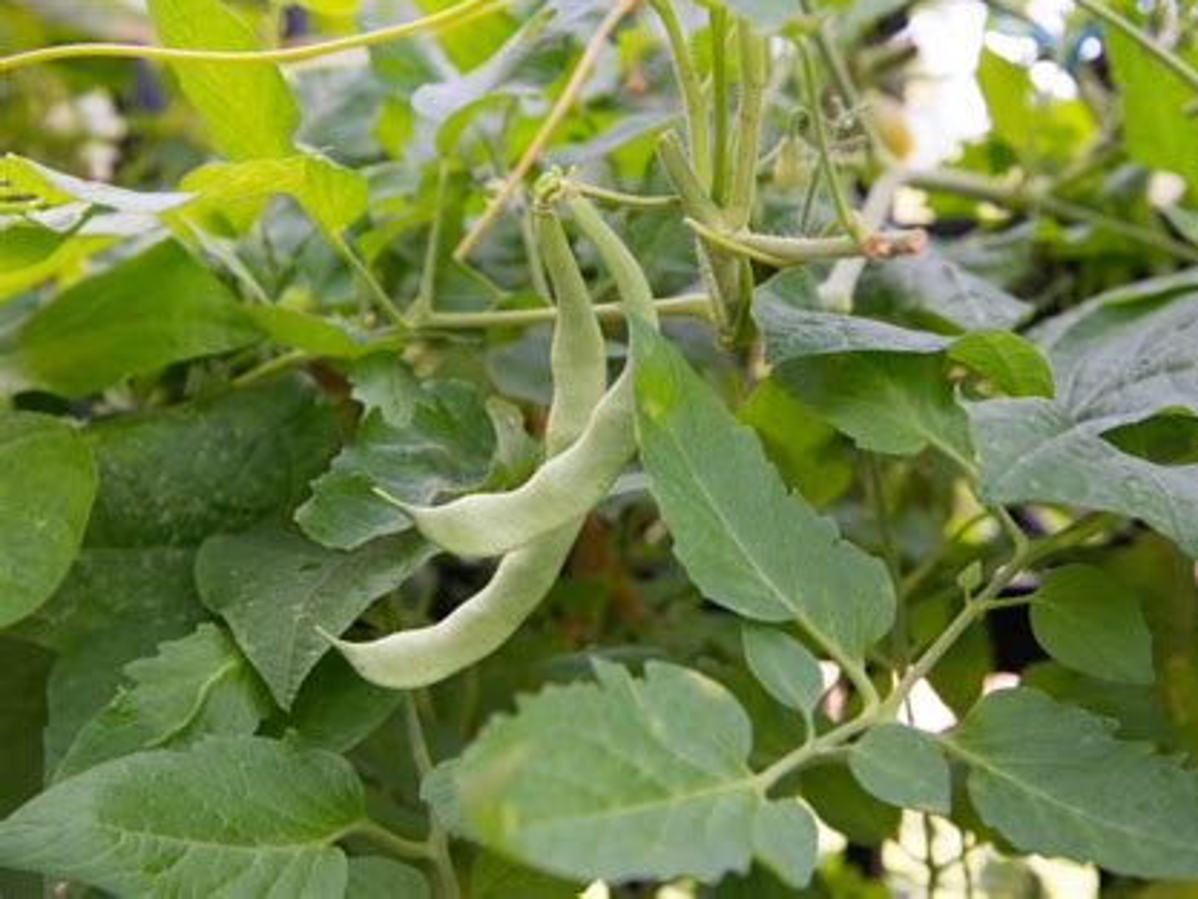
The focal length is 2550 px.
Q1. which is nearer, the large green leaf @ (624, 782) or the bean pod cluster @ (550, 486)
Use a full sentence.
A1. Of the large green leaf @ (624, 782) and the bean pod cluster @ (550, 486), the one in front from the camera's view is the large green leaf.

